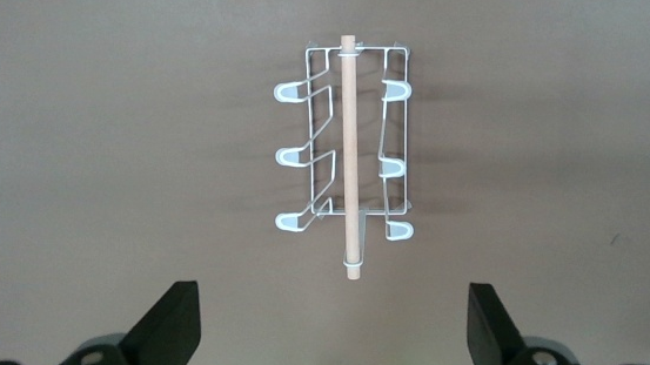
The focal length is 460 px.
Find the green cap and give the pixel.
I can't see the green cap here.
